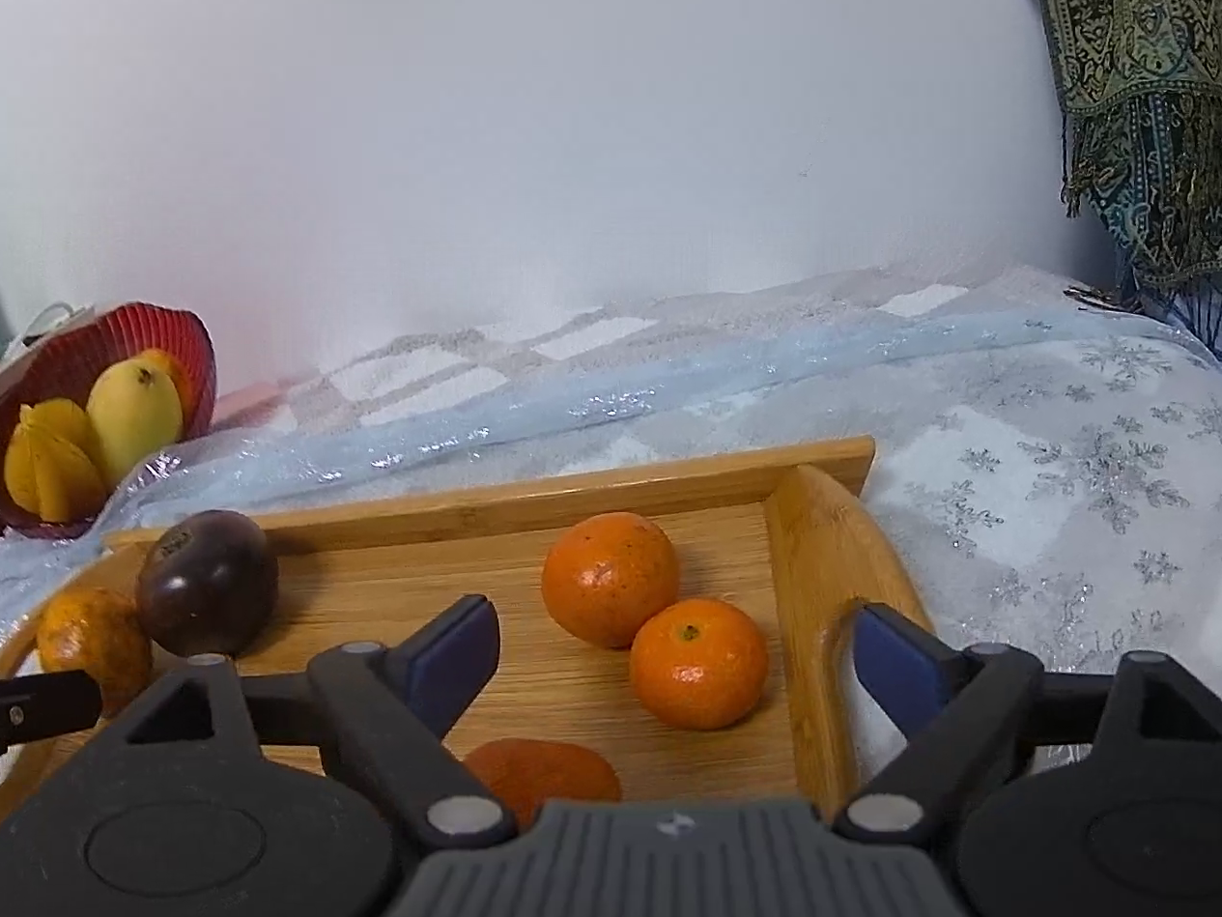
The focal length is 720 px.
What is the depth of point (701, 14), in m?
0.49
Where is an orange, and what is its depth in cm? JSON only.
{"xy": [699, 657], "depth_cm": 17.9}
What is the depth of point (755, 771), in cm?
17.3
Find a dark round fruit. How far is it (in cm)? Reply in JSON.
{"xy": [206, 592], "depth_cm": 22.1}
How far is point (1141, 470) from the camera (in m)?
0.26
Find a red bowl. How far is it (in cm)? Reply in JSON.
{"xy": [67, 365], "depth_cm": 43.7}
